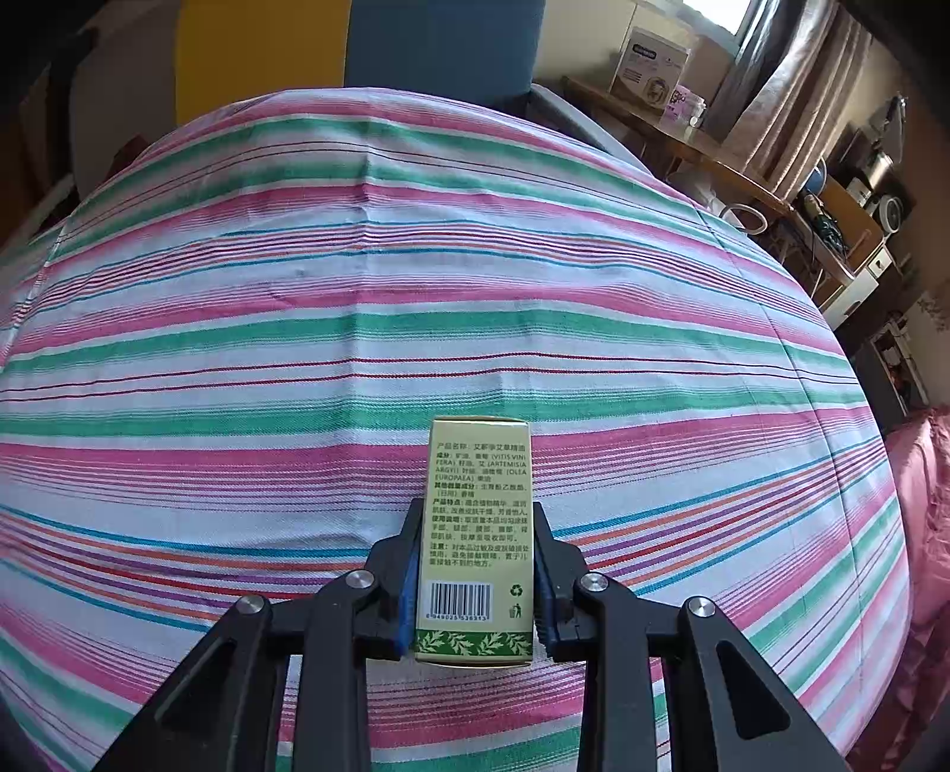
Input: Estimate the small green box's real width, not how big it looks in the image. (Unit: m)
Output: Probably around 0.030 metres.
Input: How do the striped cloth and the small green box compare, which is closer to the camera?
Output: The closer one is the small green box.
